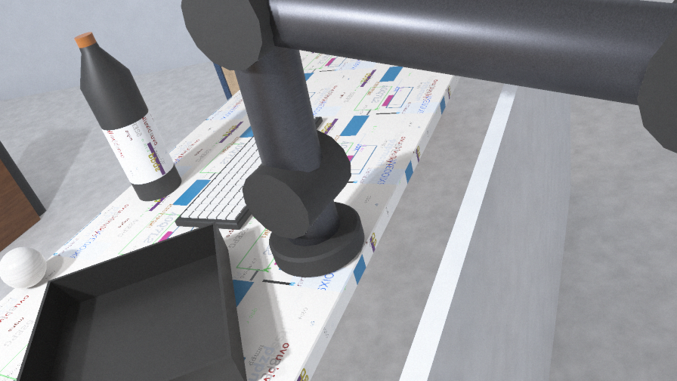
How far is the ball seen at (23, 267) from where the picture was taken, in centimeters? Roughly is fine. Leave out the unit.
84
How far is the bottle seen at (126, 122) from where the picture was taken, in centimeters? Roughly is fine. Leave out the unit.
94
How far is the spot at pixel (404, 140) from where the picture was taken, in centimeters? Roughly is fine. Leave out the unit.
99
